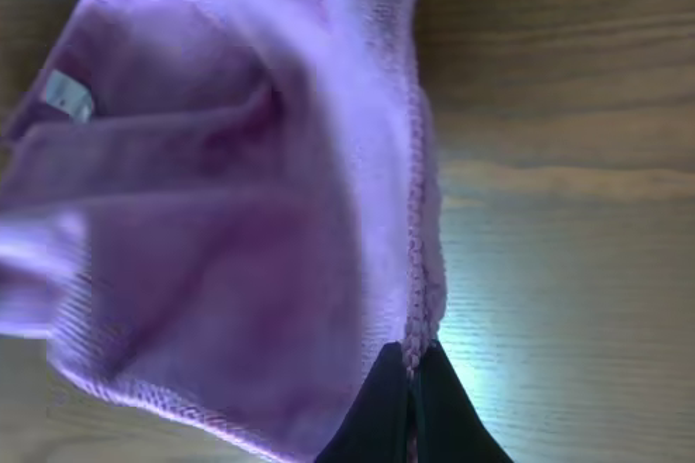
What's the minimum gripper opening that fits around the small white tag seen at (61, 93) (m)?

0.021 metres

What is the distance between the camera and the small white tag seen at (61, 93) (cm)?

27.2 centimetres

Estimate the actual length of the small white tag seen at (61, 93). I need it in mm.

29 millimetres

